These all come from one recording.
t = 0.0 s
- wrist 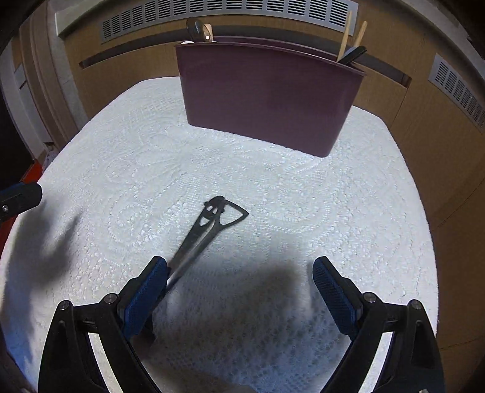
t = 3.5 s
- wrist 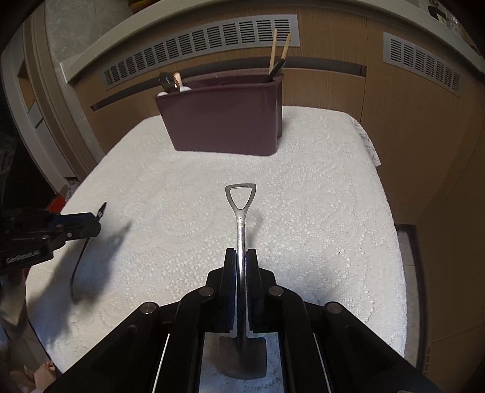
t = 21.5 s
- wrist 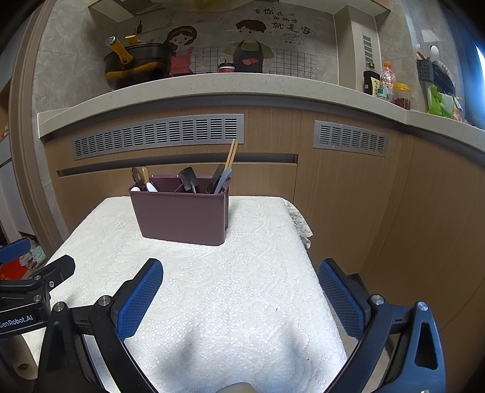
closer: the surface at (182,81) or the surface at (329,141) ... surface at (182,81)
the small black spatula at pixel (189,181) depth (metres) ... 0.352
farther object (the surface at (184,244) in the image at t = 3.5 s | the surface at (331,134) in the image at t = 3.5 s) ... surface at (331,134) in the image at t = 3.5 s
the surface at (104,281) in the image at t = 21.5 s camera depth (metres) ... 0.229
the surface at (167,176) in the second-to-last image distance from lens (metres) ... 0.260
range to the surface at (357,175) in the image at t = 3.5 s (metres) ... 0.214
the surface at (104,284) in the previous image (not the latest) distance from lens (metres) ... 0.149
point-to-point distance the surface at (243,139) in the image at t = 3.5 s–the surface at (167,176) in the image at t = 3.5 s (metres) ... 0.122
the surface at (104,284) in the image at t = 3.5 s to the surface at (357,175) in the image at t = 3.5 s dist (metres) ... 0.331
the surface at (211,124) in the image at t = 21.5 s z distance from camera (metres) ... 0.456
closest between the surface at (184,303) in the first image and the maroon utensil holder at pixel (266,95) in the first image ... surface at (184,303) in the first image
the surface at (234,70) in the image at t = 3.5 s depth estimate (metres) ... 0.373
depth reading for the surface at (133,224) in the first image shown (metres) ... 0.134
